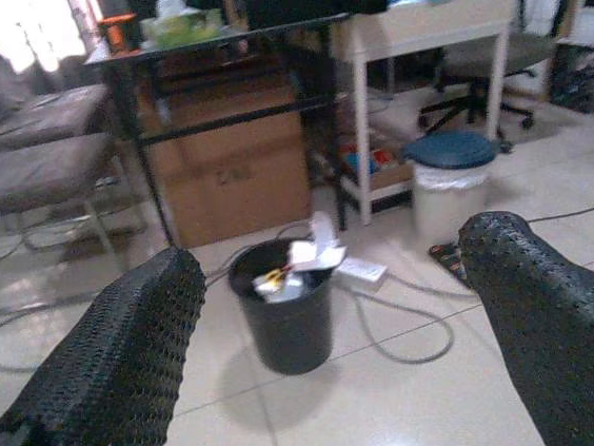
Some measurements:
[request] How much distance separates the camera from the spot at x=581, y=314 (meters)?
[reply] The depth is 0.061 m.
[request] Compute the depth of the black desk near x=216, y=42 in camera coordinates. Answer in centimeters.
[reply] About 111.6 cm from the camera.
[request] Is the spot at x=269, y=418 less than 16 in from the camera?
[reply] No
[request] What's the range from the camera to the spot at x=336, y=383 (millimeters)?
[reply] Looks like 1001 mm.
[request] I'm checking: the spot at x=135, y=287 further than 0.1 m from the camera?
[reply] No
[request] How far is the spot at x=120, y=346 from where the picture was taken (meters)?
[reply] Estimated at 0.064 m.
